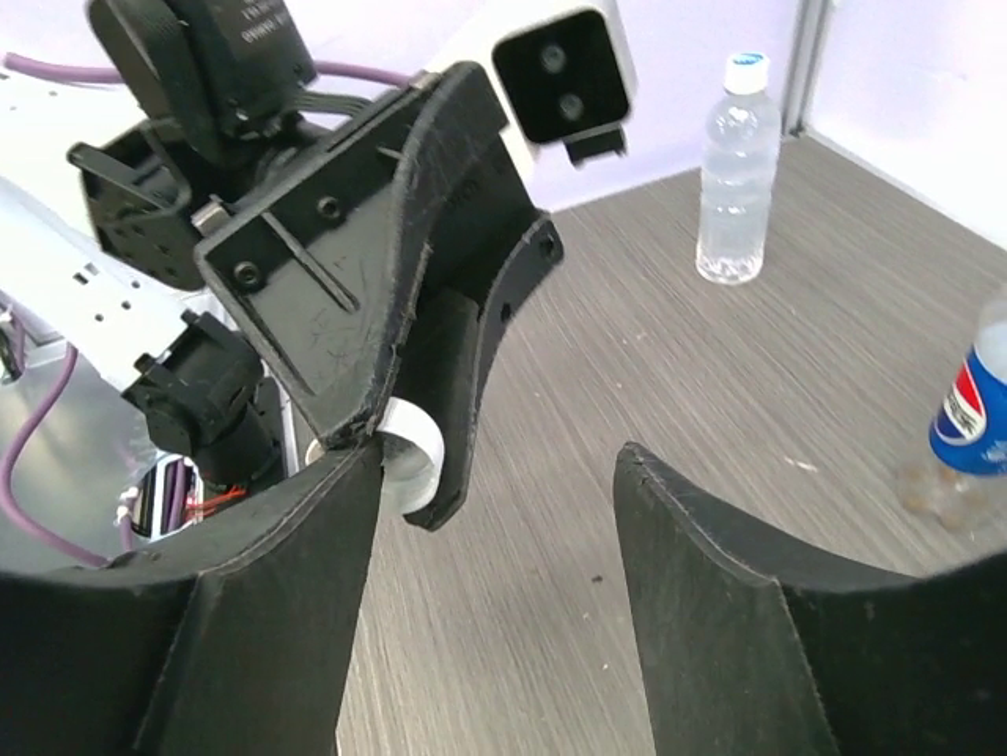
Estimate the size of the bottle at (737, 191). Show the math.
True size ≈ 21.2 cm
Endpoints: (728, 284), (751, 52)
Apparent size = √((751 − 728)² + (284 − 52)²) = 233 px
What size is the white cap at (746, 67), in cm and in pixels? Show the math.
True size ≈ 3.2 cm
Endpoints: (746, 52), (746, 93)
Apparent size = 93 − 52 = 41 px
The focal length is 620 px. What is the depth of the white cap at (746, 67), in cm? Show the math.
Depth = focal length × true size / apparent size = 620 × 3.2 / 41 = 48.4 cm
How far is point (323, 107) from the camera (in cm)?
23.3
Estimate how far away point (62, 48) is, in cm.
52.9
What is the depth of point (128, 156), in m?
0.28
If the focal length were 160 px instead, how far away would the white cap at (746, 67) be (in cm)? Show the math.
Depth = focal length × true size / apparent size = 160 × 3.2 / 41 = 12.5 cm
